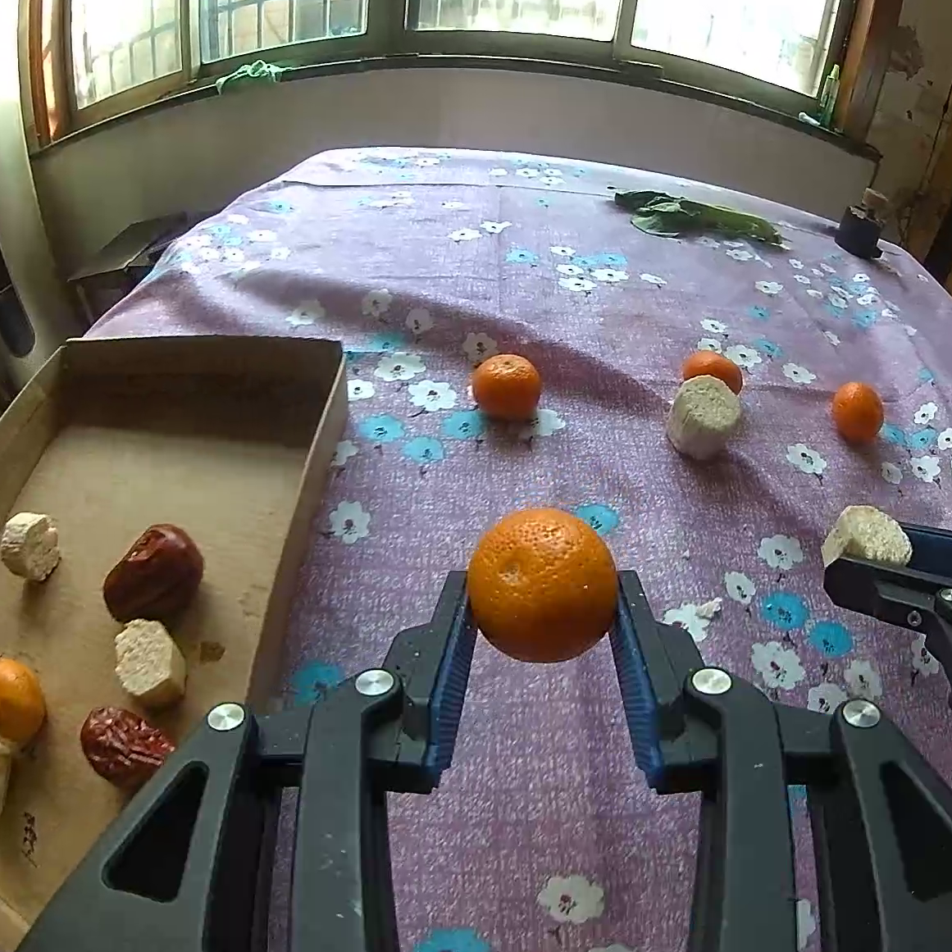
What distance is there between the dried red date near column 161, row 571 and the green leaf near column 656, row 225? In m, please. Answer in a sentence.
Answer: The dried red date near column 161, row 571 and the green leaf near column 656, row 225 sit about 0.487 metres from each other.
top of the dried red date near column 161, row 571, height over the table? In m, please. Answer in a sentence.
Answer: Measured up from the table, the highest point of the dried red date near column 161, row 571 is at 0.034 metres.
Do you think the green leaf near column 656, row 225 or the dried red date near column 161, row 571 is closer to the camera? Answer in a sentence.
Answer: Looking at the green leaf near column 656, row 225 and the dried red date near column 161, row 571, the camera sits closer to the dried red date.
